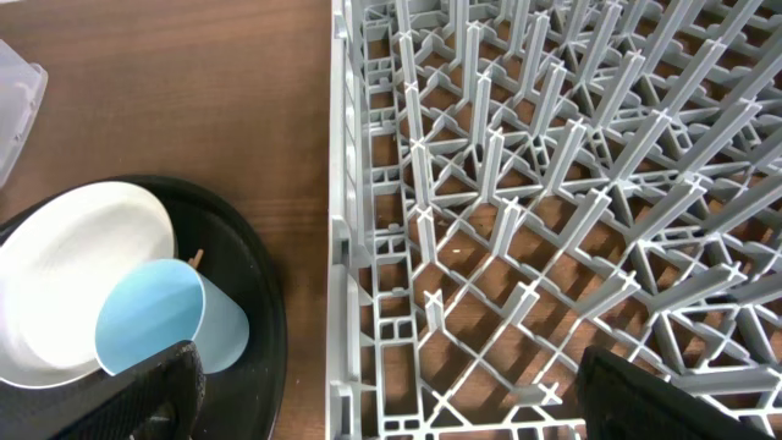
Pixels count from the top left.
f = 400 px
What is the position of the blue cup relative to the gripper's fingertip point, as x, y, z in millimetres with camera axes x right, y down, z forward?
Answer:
[-160, 30, 192]
